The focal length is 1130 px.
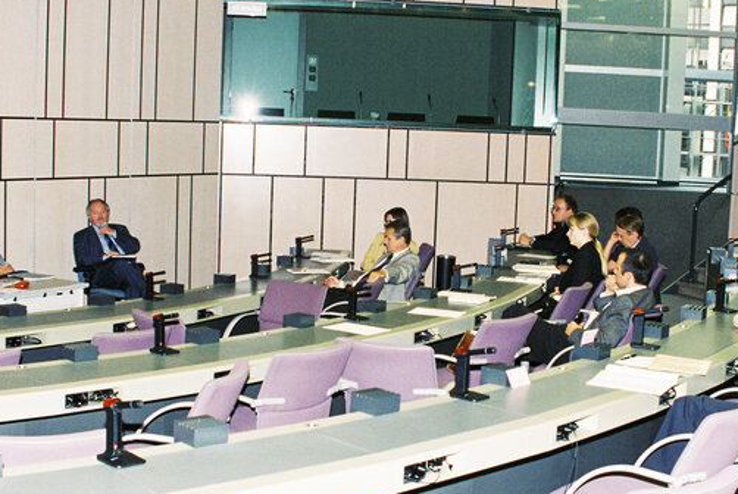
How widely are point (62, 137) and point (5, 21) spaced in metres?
1.14

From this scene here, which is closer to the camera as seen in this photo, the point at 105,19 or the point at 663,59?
the point at 105,19

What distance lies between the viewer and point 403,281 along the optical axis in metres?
8.37

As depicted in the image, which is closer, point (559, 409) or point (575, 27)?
point (559, 409)

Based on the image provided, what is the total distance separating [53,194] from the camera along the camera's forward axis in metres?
10.2

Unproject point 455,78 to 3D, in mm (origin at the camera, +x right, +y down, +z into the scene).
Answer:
(979, -1915, 12907)

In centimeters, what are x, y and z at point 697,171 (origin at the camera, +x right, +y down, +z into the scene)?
(406, -93, 1395)

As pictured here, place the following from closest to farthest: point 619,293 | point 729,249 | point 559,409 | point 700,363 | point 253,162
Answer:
1. point 559,409
2. point 700,363
3. point 619,293
4. point 729,249
5. point 253,162

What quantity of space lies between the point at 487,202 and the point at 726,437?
8.85 metres

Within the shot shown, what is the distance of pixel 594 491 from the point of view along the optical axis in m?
4.23

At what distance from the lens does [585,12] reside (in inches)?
542

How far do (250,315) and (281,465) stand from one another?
16.7 feet

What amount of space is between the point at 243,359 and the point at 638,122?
9.67 m

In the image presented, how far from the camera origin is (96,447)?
138 inches

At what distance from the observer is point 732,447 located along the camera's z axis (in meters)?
4.04

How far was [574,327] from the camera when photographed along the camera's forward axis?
22.4 feet

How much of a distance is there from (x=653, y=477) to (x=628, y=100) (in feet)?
34.7

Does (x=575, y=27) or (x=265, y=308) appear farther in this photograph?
(x=575, y=27)

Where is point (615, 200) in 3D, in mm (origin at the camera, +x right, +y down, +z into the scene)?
(2930, -550, 13444)

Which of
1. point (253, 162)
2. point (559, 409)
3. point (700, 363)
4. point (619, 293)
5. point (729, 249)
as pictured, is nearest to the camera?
point (559, 409)

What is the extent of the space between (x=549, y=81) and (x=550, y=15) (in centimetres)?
76

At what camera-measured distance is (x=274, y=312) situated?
7.46 m

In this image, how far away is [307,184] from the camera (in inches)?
484
